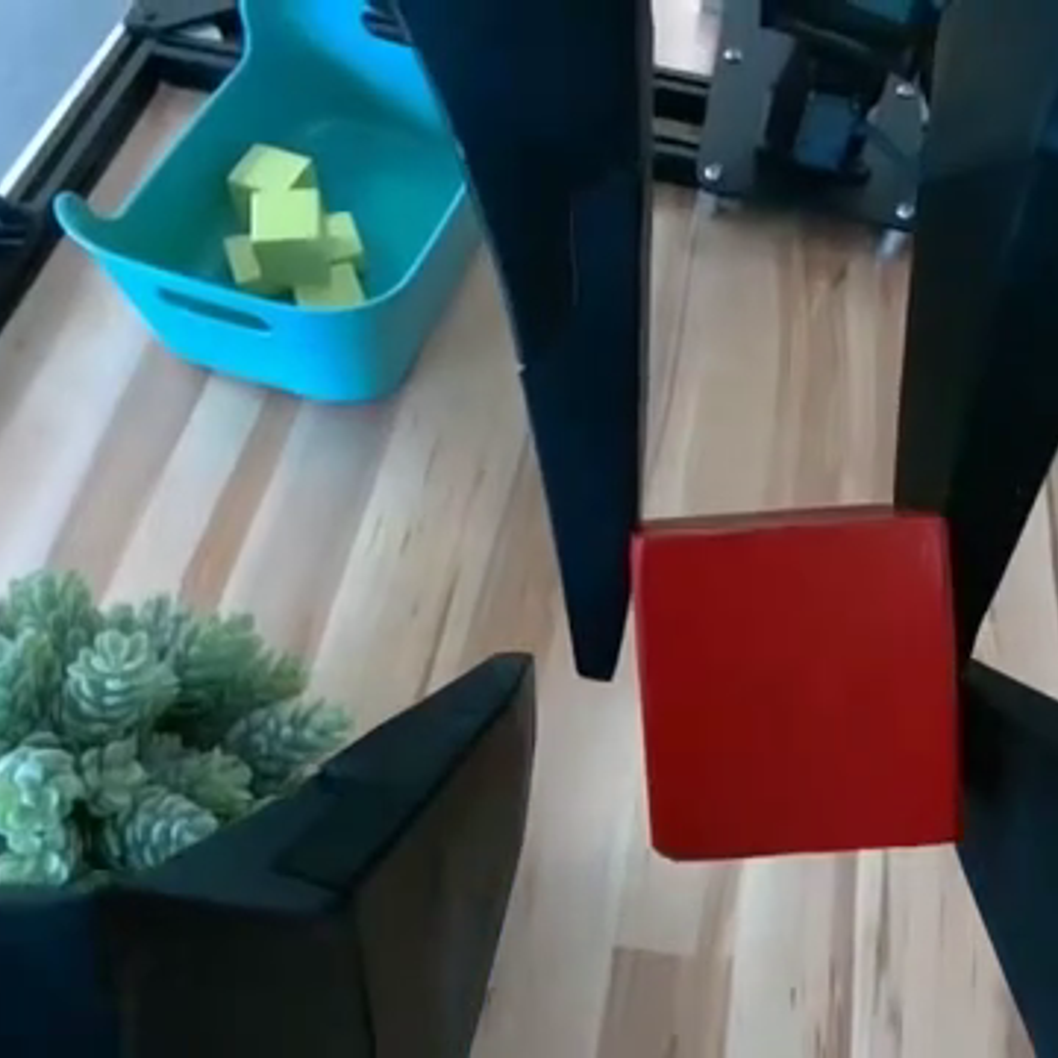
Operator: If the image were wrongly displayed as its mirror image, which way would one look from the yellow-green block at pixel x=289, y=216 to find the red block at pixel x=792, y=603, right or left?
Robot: Left
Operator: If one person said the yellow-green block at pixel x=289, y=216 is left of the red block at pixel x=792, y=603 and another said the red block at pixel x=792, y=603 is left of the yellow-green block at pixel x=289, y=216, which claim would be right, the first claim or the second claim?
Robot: The first claim
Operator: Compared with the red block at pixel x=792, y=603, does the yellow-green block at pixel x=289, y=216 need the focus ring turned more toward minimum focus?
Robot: No
